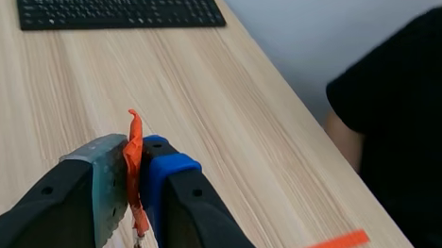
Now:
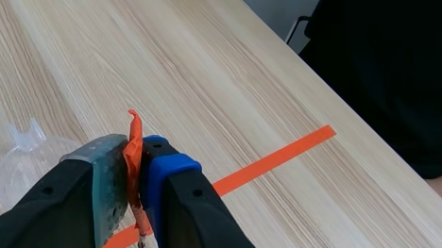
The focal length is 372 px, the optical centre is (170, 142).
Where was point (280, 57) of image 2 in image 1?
[319, 147]
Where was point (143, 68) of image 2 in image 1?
[182, 138]
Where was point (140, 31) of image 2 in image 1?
[184, 100]
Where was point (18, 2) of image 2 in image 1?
[74, 53]
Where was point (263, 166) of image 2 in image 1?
out of view
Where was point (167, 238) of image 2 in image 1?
on the gripper
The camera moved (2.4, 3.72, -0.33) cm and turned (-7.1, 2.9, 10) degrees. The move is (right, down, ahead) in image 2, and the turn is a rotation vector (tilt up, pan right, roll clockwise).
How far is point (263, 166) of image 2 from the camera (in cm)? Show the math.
Same point in image 1: out of view, so can't triangulate
Estimated depth ~ 50.3 cm
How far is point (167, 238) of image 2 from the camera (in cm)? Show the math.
Same point in image 1: it moves with the camera, so can't triangulate
Estimated depth ~ 10.3 cm
